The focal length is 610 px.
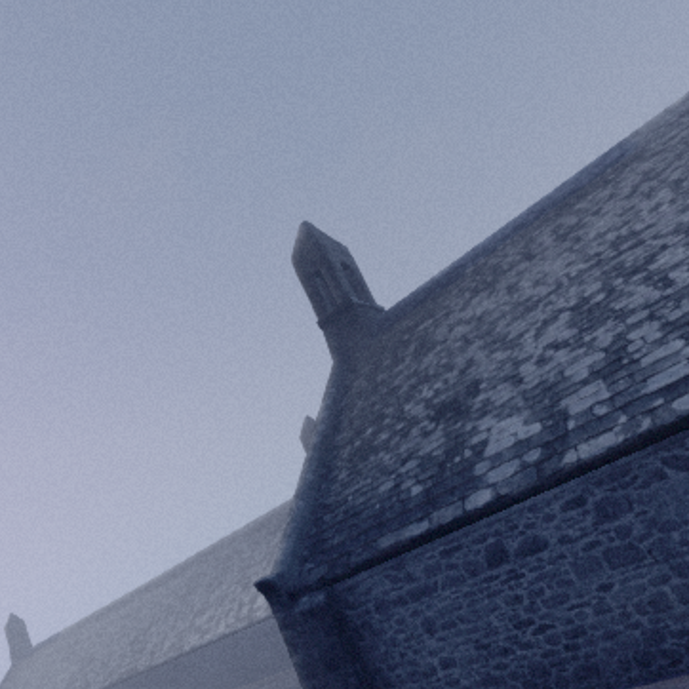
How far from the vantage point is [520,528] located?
358 inches

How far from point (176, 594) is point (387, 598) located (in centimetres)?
3536

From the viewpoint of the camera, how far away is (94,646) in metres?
43.5

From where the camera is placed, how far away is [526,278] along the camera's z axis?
13.6 metres

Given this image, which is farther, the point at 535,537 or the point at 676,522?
the point at 535,537

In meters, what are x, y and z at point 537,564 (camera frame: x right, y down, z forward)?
(2.77, 3.24, 8.91)

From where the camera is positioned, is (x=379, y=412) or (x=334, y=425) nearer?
(x=379, y=412)

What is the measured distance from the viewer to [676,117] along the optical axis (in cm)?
1462

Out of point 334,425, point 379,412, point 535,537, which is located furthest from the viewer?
point 334,425

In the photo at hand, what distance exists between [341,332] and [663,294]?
9013mm

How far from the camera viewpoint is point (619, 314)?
10.5 metres

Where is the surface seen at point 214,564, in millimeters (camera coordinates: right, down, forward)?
(-8988, 15224, 39558)

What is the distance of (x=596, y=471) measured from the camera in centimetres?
872

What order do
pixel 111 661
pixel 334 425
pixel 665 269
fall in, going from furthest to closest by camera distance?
pixel 111 661 > pixel 334 425 > pixel 665 269

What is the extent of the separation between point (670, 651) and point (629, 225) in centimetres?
755

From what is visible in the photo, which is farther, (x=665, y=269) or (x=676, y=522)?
(x=665, y=269)

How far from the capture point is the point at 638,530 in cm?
833

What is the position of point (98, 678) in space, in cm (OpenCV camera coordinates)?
(-1744, 2374, 3878)

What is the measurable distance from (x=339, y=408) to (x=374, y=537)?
5.26 meters

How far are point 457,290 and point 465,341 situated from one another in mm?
2553

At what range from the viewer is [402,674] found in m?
9.76

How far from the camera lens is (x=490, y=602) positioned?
30.1 feet

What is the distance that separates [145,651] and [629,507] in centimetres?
3777
